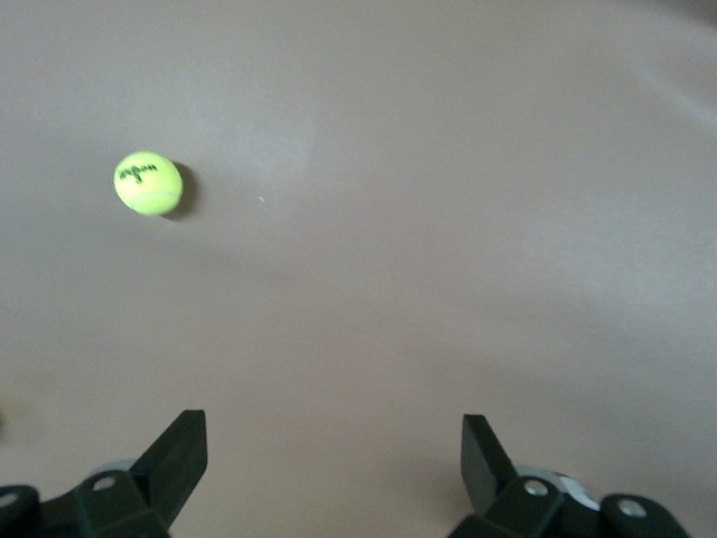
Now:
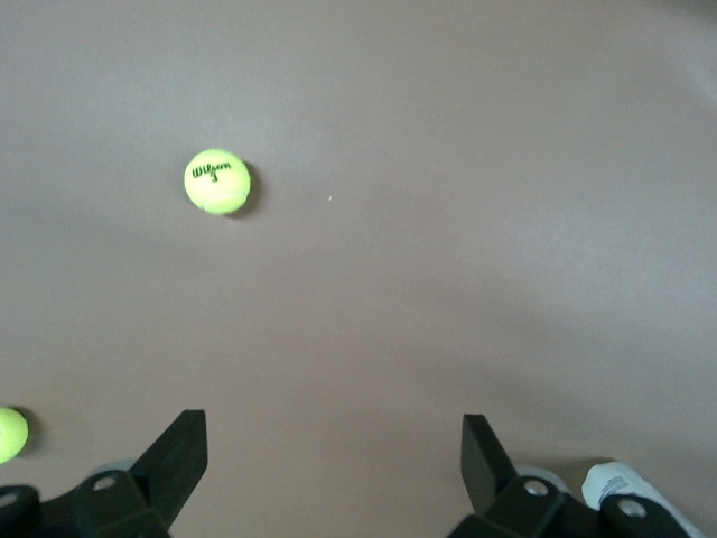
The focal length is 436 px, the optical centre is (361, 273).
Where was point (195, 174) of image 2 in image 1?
[121, 175]
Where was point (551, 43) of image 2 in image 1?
[480, 35]
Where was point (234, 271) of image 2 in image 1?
[173, 271]
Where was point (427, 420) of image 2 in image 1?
[363, 424]
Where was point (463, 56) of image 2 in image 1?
[389, 53]
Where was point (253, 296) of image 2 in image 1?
[191, 295]
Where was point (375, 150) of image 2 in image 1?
[305, 150]
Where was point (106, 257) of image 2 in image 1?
[57, 257]
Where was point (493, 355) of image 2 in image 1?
[430, 359]
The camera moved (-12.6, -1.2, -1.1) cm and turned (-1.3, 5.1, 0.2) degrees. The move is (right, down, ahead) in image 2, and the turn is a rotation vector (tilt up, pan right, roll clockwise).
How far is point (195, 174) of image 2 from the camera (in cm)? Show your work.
Match in image 1: (121, 175)
Lens distortion: small
Corrected for the turn = (121, 175) rotated by (1.3, -5.1, -0.2) degrees = (66, 160)
Disparity in x = 66 - 195 = -129 px
Pixels from centre = 66 - 361 = -295 px
Depth = (focal length * move right - pixels from centre * move ahead) / disparity = (436 * (-12.6) - (-295) * (-1.1)) / (-129) = (-5493.6 - 324.5) / (-129) = -5818.1 / (-129) = 45.1 cm
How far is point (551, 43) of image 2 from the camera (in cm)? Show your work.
Match in image 1: (480, 35)
Lens distortion: small
Corrected for the turn = (480, 35) rotated by (1.3, -5.1, -0.2) degrees = (440, 27)
Disparity in x = 440 - 551 = -111 px
Pixels from centre = 440 - 361 = 79 px
Depth = (focal length * move right - pixels from centre * move ahead) / disparity = (436 * (-12.6) - 79 * (-1.1)) / (-111) = (-5493.6 - (-86.9)) / (-111) = -5406.7 / (-111) = 48.7 cm
